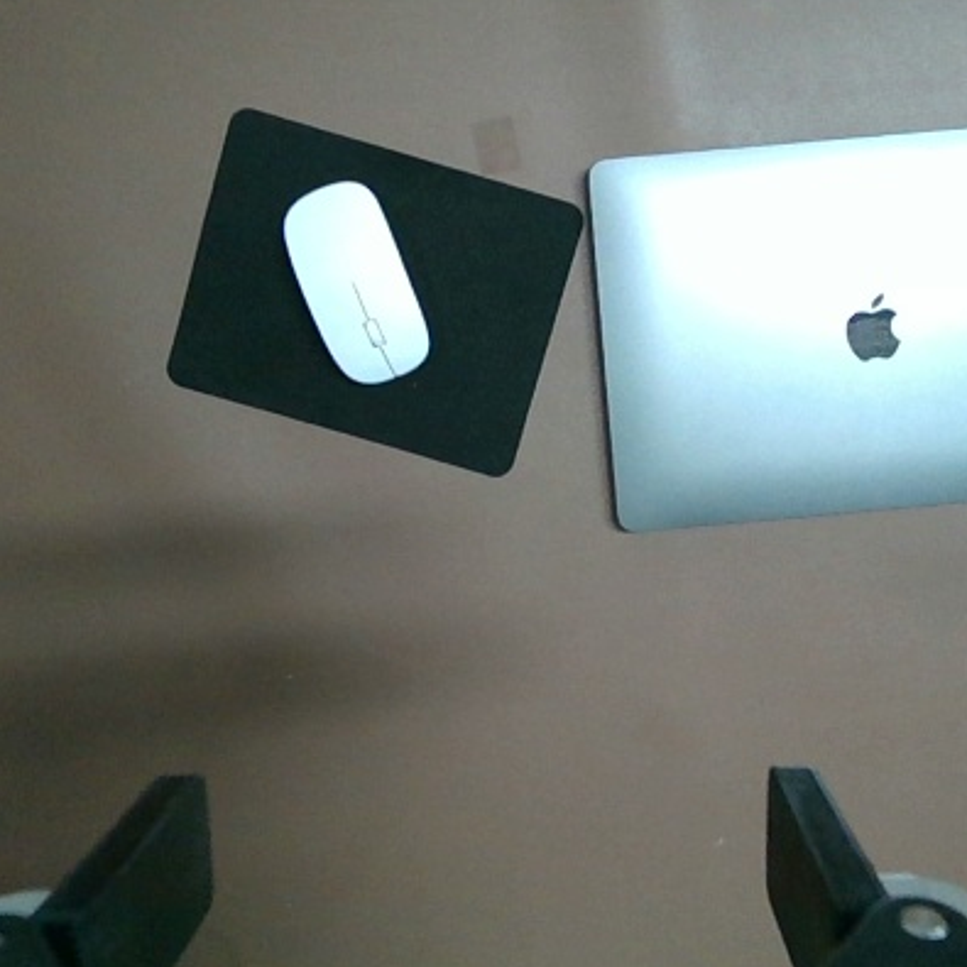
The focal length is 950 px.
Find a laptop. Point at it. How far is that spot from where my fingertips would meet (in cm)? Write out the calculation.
Where the fingertips would meet: at (494, 792), depth ≈ 16.4 cm
Laptop: at (858, 324), depth ≈ 53.6 cm
Ahead = object depth - fingertip depth = 53.6 - 16.4 = 37.2 cm
Right of the fingertips ≈ 18.3 cm
Down from the fingertips ≈ -12.4 cm
Total distance = √(ahead² + right² + down²) = √(37.2² + 18.3² + (-12.4)²) = 43.3 cm
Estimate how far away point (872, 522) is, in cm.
55.5
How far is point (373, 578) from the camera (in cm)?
55.6
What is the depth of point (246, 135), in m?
0.527
